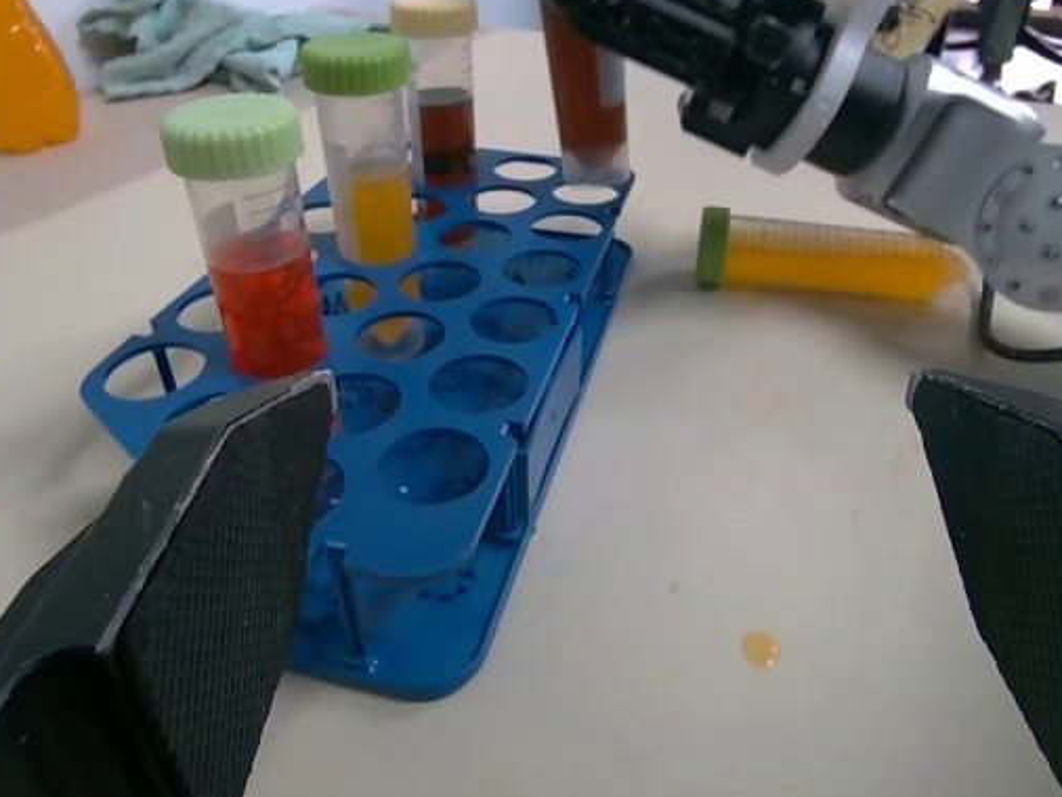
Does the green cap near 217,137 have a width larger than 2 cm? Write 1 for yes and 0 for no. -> 1
